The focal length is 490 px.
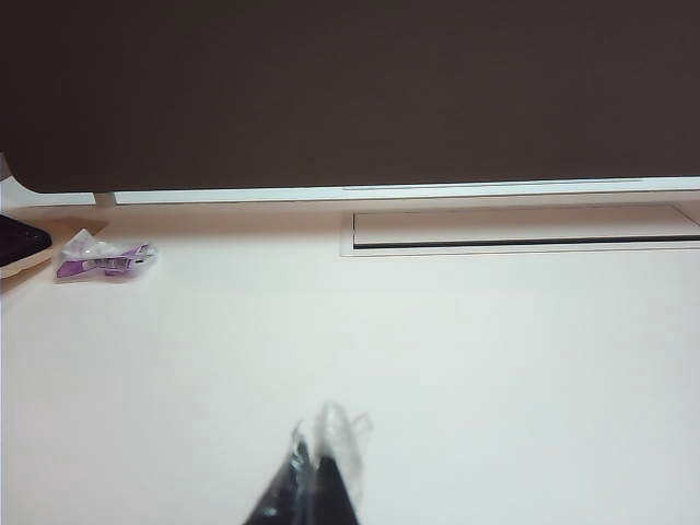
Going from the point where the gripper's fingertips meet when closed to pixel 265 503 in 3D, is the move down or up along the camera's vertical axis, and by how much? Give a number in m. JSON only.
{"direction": "down", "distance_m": 0.088}

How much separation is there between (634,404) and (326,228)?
1.143 ft

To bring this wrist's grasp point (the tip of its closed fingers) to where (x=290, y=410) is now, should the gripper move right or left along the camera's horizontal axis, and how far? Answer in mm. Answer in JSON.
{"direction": "left", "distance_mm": 35}

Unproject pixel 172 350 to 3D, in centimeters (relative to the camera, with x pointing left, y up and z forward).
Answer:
(14.2, -6.6, 37.8)

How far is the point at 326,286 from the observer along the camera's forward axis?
451mm

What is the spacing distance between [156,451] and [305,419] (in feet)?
0.291

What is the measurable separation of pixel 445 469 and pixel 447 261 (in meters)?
0.239

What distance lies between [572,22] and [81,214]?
59.3cm

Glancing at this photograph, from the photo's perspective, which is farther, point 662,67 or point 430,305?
point 662,67

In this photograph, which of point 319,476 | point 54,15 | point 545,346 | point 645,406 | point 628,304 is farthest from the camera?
point 54,15

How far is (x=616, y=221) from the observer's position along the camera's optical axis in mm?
550

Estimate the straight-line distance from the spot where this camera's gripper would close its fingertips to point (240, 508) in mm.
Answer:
196

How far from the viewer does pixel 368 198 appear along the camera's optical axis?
0.622 meters

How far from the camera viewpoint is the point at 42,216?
2.007ft

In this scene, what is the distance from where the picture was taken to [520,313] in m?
0.405

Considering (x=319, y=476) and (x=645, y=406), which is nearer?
(x=319, y=476)

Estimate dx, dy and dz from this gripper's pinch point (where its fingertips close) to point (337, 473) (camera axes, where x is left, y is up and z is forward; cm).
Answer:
(0.3, -7.9, 18.2)

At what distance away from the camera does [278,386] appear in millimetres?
339

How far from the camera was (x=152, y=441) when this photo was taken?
0.989 feet

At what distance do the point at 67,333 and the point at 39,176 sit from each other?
10.96 inches

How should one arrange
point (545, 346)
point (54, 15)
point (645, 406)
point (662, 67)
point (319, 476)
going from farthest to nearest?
point (662, 67)
point (54, 15)
point (545, 346)
point (645, 406)
point (319, 476)

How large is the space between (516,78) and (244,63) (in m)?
0.285

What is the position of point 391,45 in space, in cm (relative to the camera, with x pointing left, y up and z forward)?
(-3.2, 22.2, 50.6)

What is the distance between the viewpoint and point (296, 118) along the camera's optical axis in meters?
0.548

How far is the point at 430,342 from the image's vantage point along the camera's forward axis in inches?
14.74

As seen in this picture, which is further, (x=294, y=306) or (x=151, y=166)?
(x=151, y=166)

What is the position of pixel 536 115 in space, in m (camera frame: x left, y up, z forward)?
(-0.196, 0.164, 0.551)
